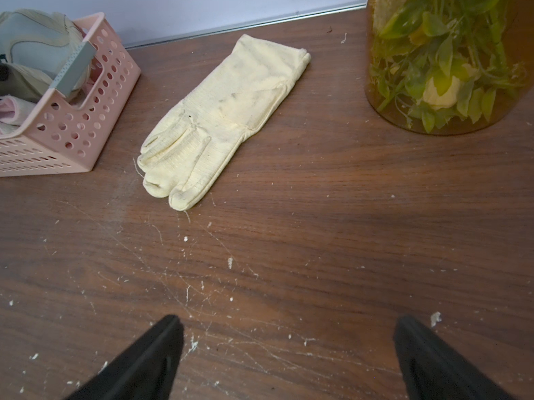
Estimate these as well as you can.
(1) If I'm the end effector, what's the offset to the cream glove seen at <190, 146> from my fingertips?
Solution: left 10.9 centimeters, up 1.4 centimeters, forward 21.3 centimeters
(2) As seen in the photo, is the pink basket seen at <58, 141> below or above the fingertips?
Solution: above
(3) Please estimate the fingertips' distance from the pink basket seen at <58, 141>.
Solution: approx. 34.9 centimeters
